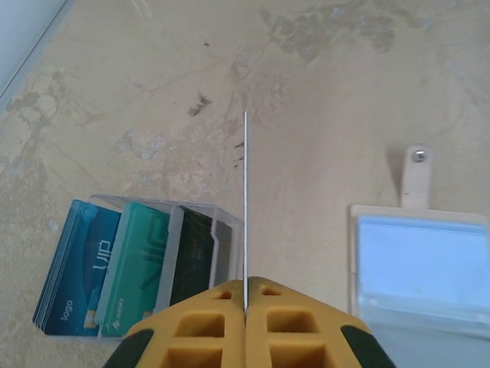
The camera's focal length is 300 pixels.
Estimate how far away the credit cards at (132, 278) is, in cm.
20.5
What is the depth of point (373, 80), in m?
0.320
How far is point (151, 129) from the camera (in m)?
0.338
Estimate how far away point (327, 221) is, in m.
0.263
